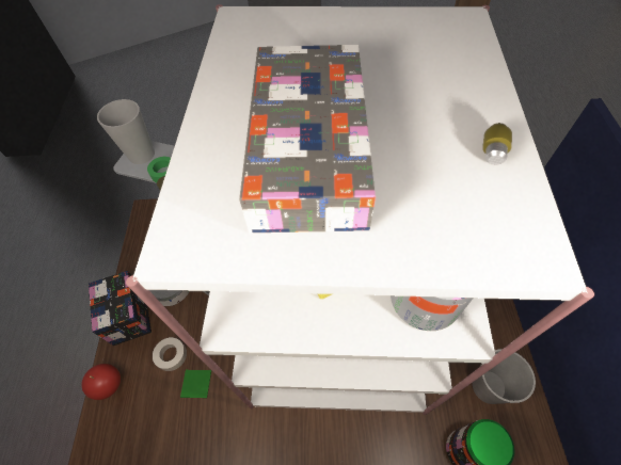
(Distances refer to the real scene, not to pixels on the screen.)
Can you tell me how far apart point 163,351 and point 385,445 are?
43.6 cm

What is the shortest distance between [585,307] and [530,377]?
0.297 metres

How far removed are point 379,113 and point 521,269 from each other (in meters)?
0.179

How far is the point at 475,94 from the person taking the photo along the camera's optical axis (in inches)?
14.36

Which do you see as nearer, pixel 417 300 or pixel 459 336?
pixel 417 300

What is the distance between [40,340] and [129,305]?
119.5 cm

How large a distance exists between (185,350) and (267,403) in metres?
0.188

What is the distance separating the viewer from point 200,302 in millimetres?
811

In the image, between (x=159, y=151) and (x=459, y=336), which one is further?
(x=159, y=151)

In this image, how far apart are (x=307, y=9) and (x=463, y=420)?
675mm

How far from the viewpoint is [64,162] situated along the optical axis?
2.125 meters

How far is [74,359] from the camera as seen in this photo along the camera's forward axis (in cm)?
155.2

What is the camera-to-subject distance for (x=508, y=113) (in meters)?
0.349

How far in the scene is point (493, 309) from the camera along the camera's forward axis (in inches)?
30.66

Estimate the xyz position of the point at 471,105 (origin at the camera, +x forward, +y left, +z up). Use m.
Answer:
(0.357, -0.146, 0.116)

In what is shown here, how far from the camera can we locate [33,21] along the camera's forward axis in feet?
7.084

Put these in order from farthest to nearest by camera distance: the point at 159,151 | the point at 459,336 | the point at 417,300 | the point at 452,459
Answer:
the point at 159,151
the point at 452,459
the point at 459,336
the point at 417,300

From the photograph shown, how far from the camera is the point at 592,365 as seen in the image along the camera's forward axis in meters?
0.799

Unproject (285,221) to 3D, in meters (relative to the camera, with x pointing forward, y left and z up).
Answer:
(0.276, 0.017, 0.008)

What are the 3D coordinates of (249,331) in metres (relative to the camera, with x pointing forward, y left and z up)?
(0.420, 0.065, -0.105)

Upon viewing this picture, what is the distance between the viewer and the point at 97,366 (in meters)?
0.699

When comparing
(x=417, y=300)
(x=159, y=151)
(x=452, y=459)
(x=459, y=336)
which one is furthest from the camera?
(x=159, y=151)
